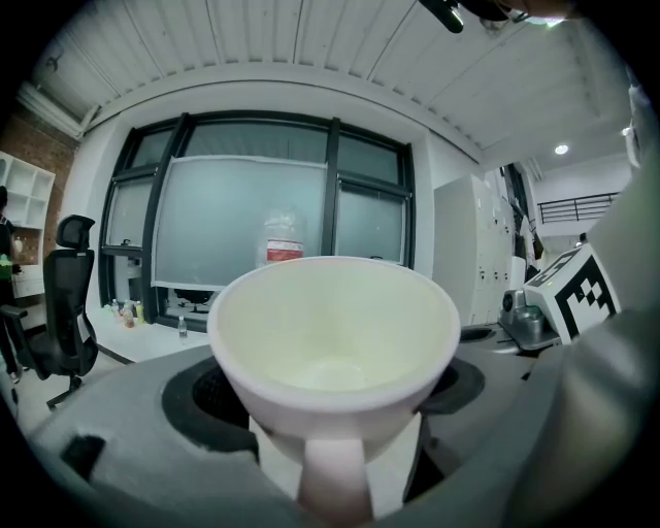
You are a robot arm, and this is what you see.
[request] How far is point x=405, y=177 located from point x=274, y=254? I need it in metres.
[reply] About 1.72m.
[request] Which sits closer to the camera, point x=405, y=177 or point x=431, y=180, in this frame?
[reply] Point x=431, y=180 is closer to the camera.
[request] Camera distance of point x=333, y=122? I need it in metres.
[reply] Its depth is about 1.27m.
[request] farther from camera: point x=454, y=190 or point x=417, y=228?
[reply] Point x=417, y=228 is the more distant one.
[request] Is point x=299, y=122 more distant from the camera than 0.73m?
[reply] yes
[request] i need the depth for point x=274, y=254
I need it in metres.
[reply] About 0.69m.
